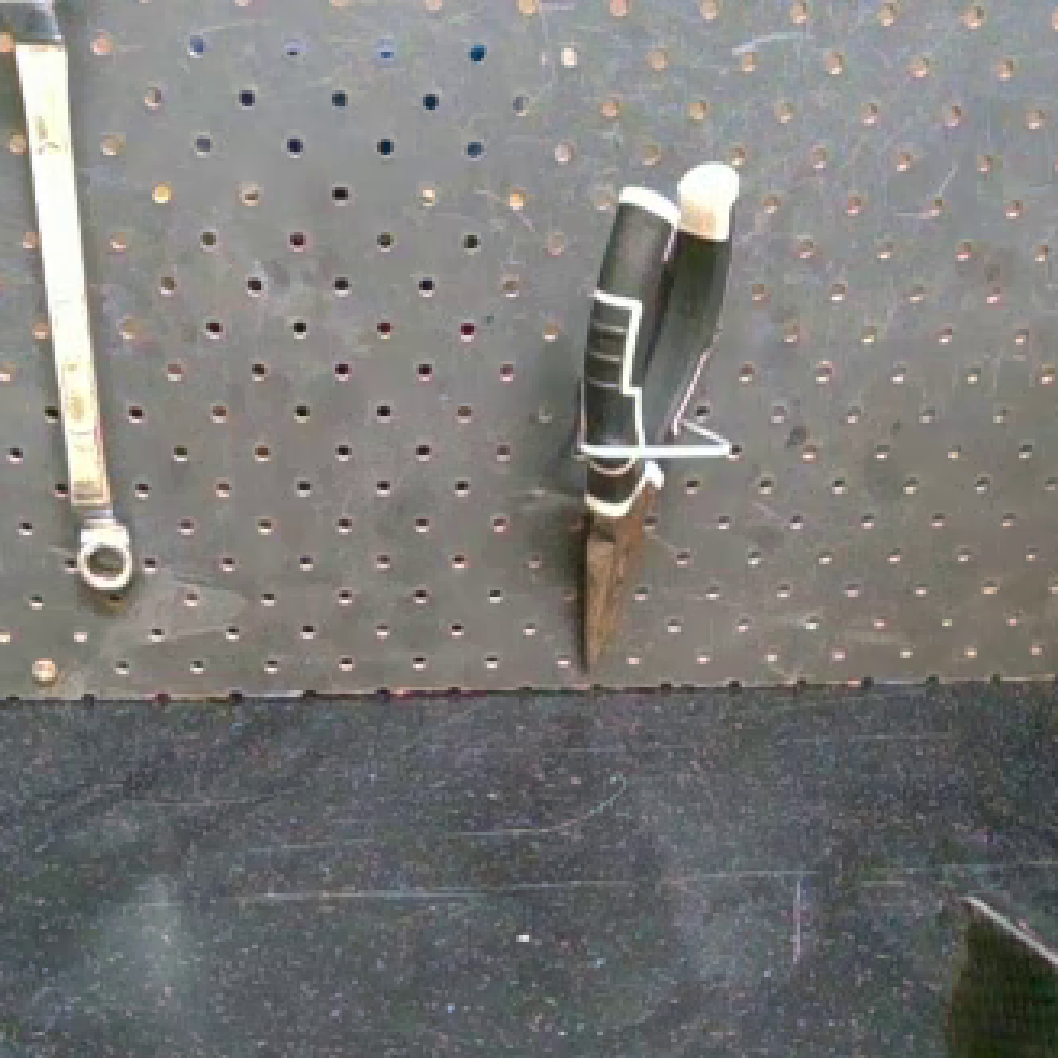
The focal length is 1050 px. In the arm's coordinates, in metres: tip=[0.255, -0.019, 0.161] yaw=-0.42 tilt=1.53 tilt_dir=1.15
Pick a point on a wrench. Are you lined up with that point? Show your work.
Wrench: pixel (66, 291)
Spot straight below the gripper: below the image
Error right in the image ≈ -0.118 m
Error up in the image ≈ 0.237 m
Image right, in the arm's axes = (cos(yaw), sin(yaw)) = (cos(-0.42), sin(-0.42)) = (0.913, -0.408)
Image up, in the arm's axes = (-sin(yaw), cos(yaw)) = (0.408, 0.913)
Move = error right × image right + error up × image up = -0.118 × (0.913, -0.408) + 0.237 × (0.408, 0.913) = (-0.011, 0.265) m
New position = tip + move = (0.255, -0.019) + (-0.011, 0.265) = (0.244, 0.246) m
Distance to move = √((-0.011)² + 0.265²) = 0.265 m
Lined up (within 0.02 m)? 0.265 ≥ 0.02, so no
